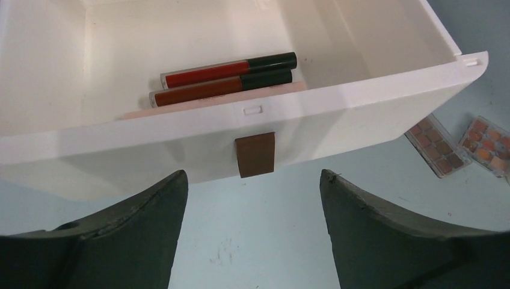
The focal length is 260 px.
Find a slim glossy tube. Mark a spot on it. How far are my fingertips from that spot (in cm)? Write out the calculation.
Where the fingertips would meet: pixel (253, 176), depth ≈ 14.9 cm
Slim glossy tube: pixel (280, 61), depth ≈ 20.0 cm
Ahead = object depth - fingertip depth = 20.0 - 14.9 = 5.1 cm
Right of the fingertips ≈ 2.0 cm
Down from the fingertips ≈ -8.2 cm
Total distance = √(ahead² + right² + down²) = √(5.1² + 2.0² + (-8.2)²) = 9.9 cm
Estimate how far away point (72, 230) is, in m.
0.067
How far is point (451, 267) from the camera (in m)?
0.053
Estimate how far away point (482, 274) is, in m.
0.046
